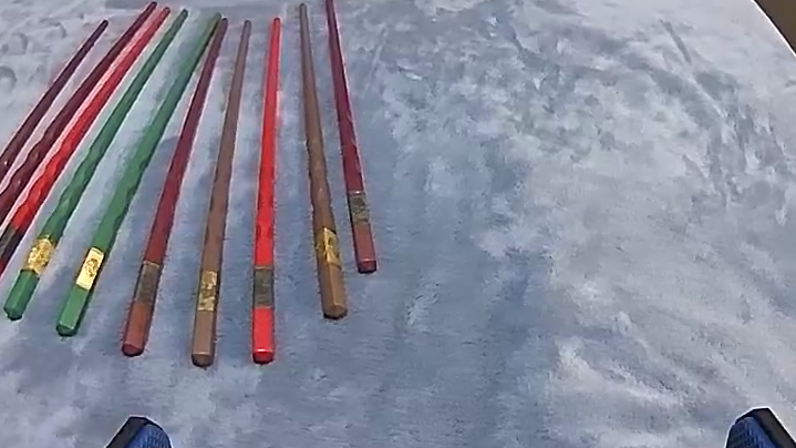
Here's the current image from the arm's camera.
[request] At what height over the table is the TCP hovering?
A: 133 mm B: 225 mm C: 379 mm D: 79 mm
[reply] D
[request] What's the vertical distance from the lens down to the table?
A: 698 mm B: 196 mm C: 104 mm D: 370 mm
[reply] B
